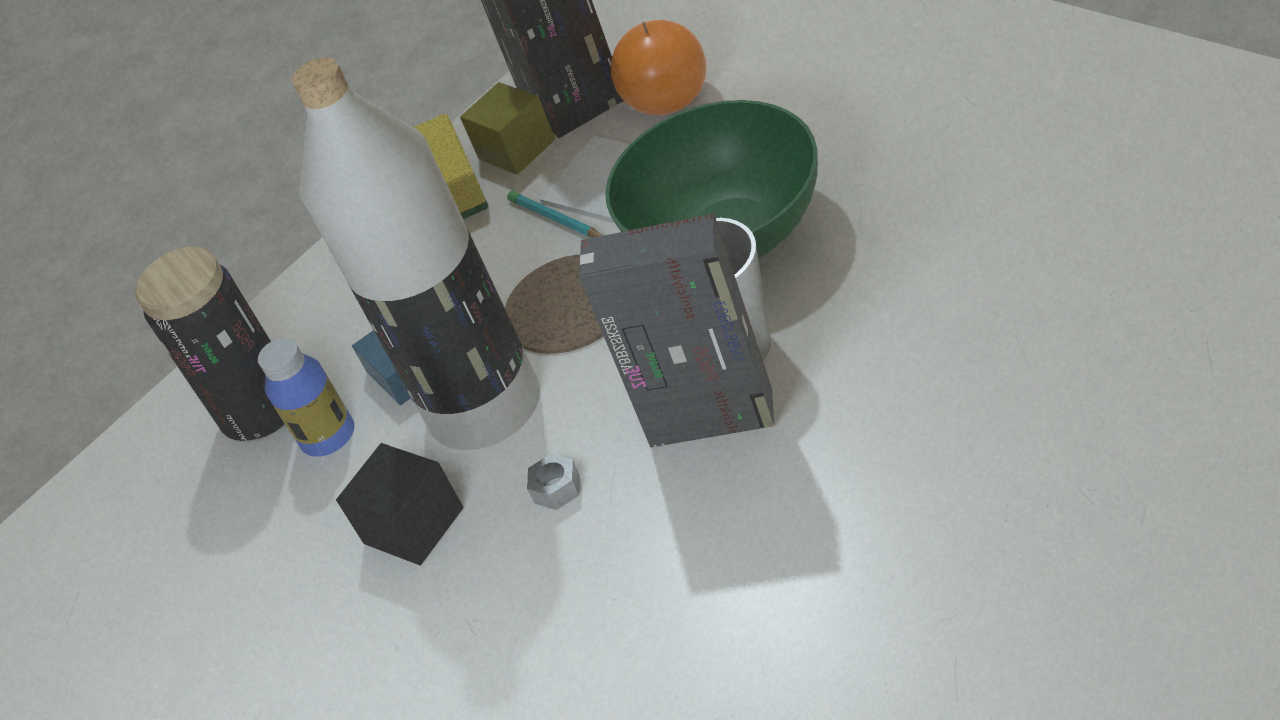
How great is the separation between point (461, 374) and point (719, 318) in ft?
0.64

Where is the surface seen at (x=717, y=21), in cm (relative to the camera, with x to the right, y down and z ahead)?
(6.7, -29.4, 154.1)

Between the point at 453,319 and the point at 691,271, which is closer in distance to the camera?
the point at 691,271

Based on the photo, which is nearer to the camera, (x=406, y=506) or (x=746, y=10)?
(x=406, y=506)

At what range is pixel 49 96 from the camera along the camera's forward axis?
3152 mm

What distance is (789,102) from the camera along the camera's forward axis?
1.44 meters

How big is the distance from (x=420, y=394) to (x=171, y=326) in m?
0.18

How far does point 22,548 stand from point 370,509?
320mm

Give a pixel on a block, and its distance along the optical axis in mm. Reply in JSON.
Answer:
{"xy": [400, 503], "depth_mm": 1181}

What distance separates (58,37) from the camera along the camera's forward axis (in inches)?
129.39

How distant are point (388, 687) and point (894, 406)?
38.1 cm

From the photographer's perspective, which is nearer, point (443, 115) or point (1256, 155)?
point (1256, 155)

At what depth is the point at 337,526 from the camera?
125.6 centimetres

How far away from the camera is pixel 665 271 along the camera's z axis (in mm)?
1103

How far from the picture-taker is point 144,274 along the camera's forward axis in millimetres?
1266

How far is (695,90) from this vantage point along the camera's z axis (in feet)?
4.73

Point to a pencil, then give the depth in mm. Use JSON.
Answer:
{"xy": [552, 214], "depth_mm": 1412}

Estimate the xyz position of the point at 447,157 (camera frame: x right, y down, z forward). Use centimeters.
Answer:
(-15.7, -16.5, 144.7)

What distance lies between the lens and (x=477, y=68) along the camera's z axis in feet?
9.35
